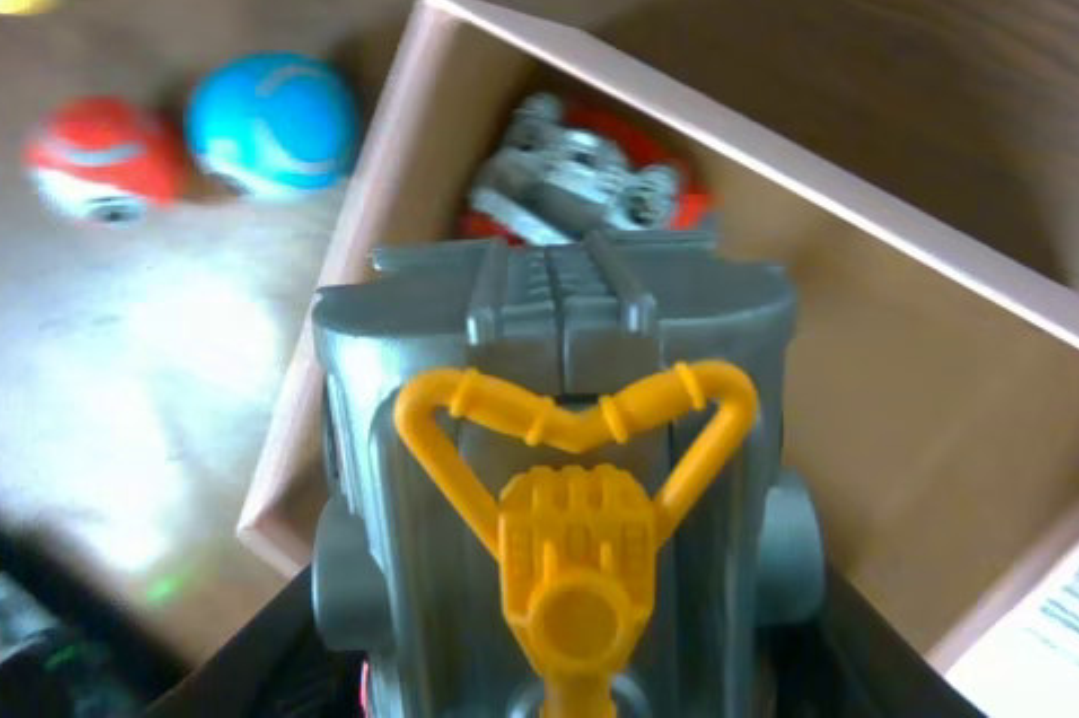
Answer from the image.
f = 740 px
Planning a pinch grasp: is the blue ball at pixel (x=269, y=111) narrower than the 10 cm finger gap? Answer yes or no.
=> Yes
